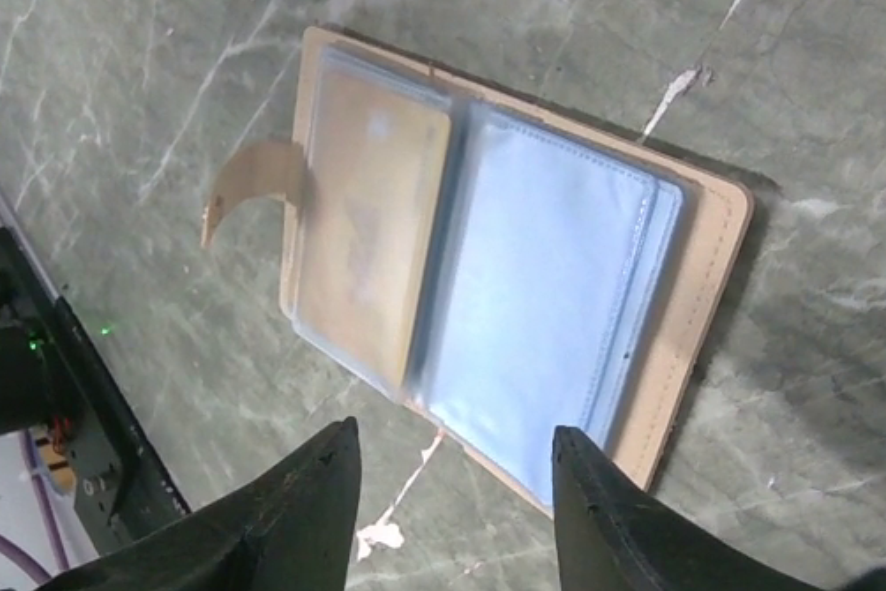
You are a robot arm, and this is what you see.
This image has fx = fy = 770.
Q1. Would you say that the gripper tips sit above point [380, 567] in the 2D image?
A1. yes

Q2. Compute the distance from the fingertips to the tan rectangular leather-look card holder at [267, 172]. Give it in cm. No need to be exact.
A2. about 15 cm

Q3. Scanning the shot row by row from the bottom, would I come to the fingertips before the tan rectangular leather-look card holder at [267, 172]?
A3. yes

